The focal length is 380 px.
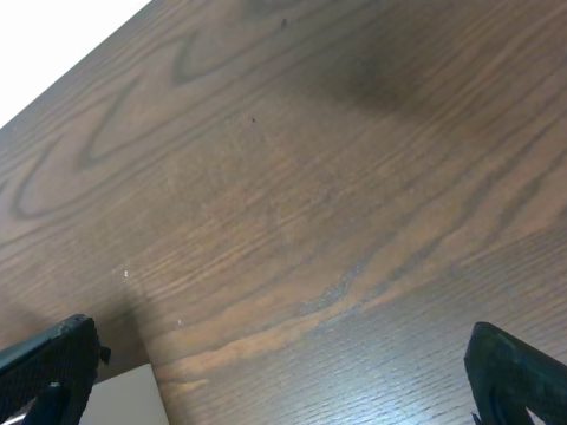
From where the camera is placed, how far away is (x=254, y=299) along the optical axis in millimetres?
307

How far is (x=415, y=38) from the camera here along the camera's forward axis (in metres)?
0.282

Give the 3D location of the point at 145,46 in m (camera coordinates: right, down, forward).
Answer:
(-0.135, -0.162, 0.370)

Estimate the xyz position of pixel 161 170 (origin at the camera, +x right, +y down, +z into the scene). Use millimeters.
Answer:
(-112, -39, 351)

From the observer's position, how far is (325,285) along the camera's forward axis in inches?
11.37

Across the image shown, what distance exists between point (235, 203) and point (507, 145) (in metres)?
0.203

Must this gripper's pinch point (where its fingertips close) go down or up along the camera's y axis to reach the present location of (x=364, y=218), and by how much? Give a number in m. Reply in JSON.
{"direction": "up", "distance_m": 0.030}

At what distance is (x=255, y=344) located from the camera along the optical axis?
304mm

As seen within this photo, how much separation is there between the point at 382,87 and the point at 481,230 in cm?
12.4

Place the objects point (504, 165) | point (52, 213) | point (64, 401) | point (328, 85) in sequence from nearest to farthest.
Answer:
point (64, 401) → point (504, 165) → point (328, 85) → point (52, 213)

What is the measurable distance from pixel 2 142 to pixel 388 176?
0.430m

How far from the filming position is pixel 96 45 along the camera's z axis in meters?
0.392

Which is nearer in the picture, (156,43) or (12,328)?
(156,43)

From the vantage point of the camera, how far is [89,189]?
1.244 ft

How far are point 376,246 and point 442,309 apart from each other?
61 mm

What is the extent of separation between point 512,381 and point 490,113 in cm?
22.9

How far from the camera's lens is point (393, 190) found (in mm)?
278

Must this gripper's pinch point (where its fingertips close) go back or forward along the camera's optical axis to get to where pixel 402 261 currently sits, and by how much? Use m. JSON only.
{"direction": "forward", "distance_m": 0.176}

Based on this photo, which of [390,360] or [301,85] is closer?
[390,360]

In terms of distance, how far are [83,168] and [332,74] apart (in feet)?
0.866

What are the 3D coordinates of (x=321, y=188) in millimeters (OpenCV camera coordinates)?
(30, -19, 296)

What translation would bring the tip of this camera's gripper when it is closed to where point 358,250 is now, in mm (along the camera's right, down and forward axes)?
(57, -6, 188)

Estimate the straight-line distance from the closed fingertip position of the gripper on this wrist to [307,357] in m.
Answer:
0.208

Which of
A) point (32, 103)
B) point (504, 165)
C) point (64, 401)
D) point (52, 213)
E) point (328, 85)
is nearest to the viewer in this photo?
point (64, 401)

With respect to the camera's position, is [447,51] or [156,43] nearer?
[447,51]

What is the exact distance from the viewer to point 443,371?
0.256m

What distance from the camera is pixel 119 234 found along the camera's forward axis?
361 mm
